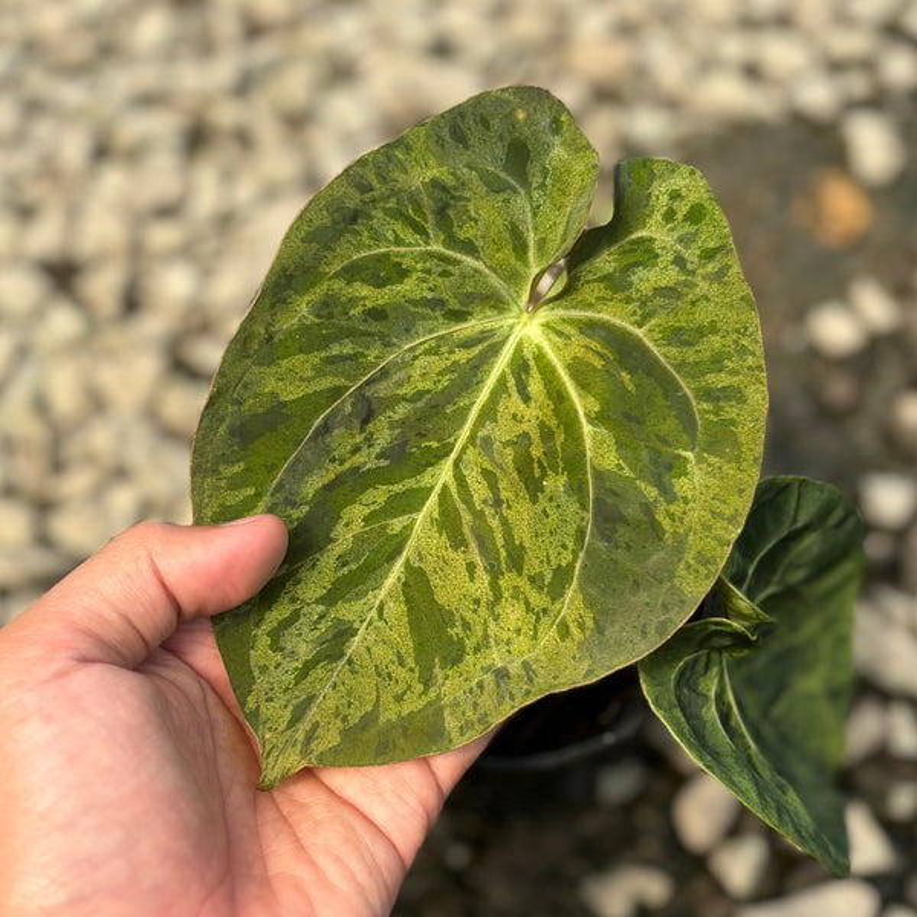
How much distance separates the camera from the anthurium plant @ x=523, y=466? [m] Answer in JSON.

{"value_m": 0.41}

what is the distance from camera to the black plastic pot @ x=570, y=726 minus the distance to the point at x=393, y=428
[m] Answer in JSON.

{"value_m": 0.09}

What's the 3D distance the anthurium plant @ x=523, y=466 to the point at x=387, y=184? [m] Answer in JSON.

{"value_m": 0.07}

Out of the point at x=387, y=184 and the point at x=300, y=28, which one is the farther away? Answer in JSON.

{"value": "point at x=300, y=28"}

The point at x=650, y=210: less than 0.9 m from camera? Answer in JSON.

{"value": true}

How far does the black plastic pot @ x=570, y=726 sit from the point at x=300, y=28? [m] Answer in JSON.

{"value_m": 0.33}

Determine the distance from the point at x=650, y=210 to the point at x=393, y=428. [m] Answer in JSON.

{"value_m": 0.08}

